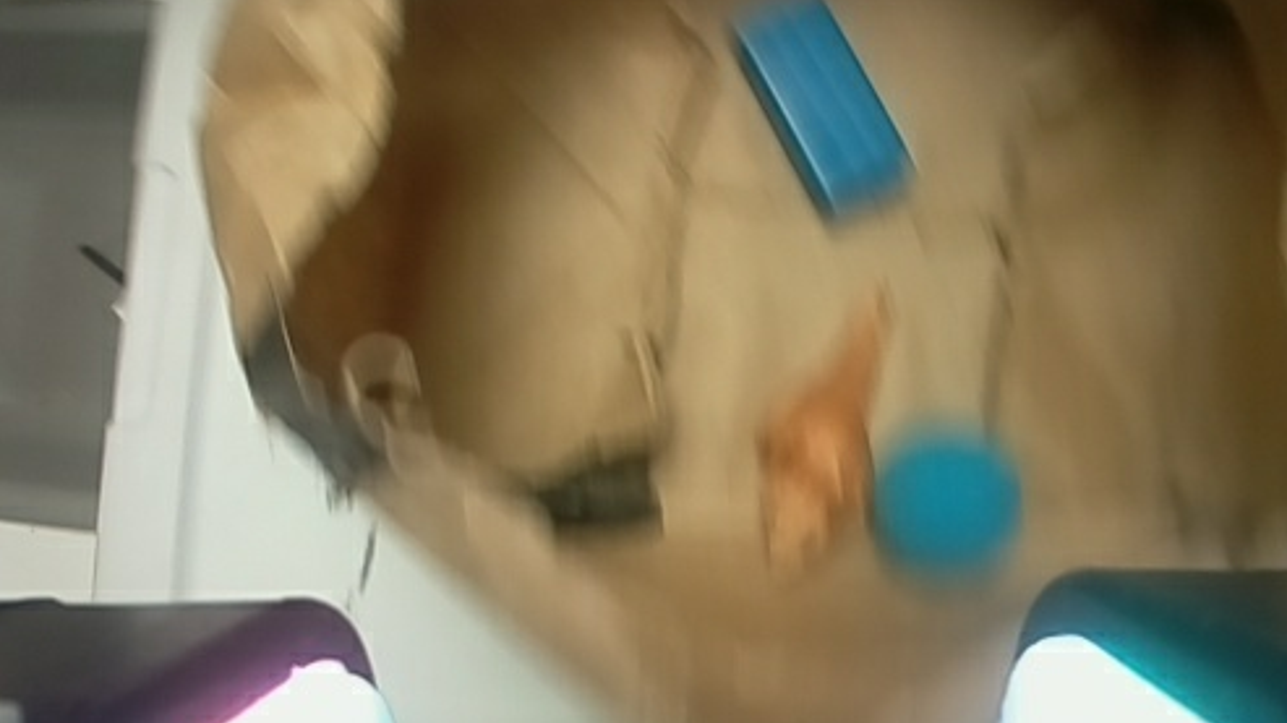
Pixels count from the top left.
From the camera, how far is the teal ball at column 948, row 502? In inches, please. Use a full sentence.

Looking through the camera, the teal ball at column 948, row 502 is about 8.9 in away.

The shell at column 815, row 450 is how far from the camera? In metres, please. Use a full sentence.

Measured from the camera, the shell at column 815, row 450 is 0.235 m away.

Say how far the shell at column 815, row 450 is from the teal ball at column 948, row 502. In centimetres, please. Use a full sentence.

As the crow flies, the shell at column 815, row 450 to the teal ball at column 948, row 502 is 3.7 cm.

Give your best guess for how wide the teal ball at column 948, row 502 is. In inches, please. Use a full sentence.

A gripper closing on the teal ball at column 948, row 502 needs an opening of about 1.5 in.

